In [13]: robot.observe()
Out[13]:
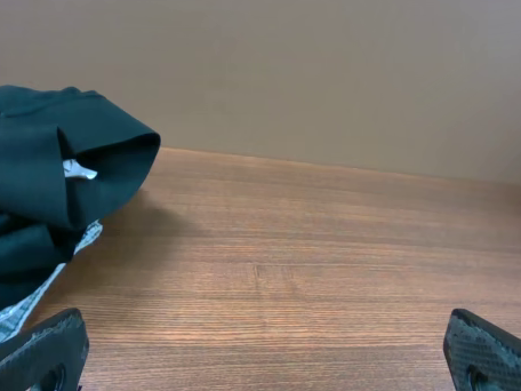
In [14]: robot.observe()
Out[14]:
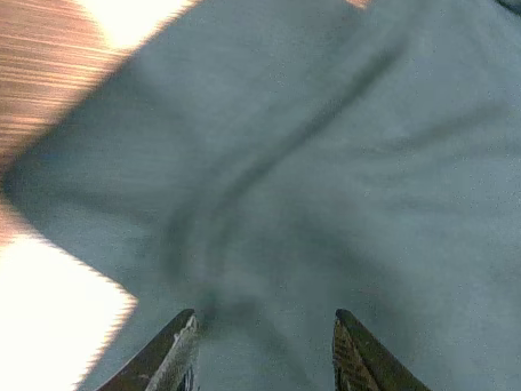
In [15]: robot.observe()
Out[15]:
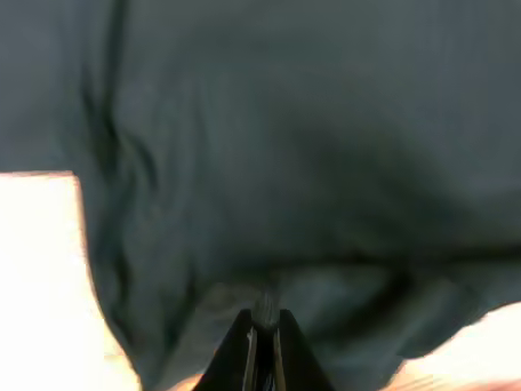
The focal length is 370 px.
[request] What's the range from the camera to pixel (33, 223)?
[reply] 17.9cm
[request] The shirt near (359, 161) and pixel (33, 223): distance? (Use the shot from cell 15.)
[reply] 17.1cm
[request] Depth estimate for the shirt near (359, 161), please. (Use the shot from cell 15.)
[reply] 21.0cm
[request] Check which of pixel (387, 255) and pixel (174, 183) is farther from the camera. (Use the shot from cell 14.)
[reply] Pixel (387, 255)
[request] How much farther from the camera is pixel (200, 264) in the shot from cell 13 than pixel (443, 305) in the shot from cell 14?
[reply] 15.5cm
